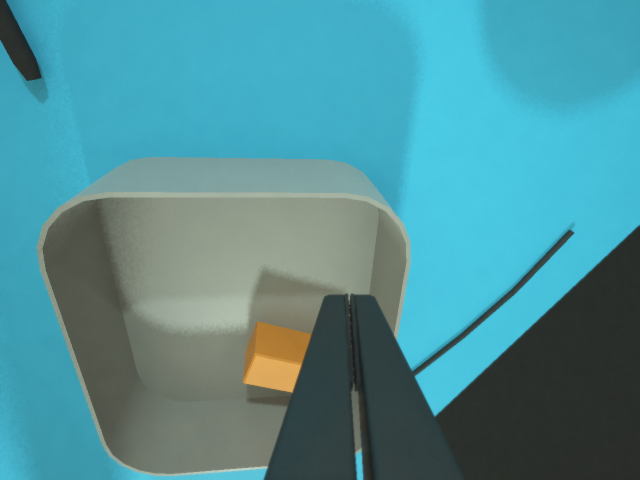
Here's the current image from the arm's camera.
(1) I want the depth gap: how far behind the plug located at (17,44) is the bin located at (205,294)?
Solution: By about 2.7 inches.
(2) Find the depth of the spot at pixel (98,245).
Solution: I'd say 7.4 inches.
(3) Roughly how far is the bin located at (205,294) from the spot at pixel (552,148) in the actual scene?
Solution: About 8.4 inches, straight-line.
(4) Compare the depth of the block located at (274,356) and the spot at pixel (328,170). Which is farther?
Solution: Farther: the block located at (274,356)
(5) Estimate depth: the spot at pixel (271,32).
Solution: It's about 6.3 inches away.
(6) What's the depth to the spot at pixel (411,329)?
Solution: Close to 9.8 inches.
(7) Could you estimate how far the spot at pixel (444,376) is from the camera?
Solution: Estimated at 10.8 inches.
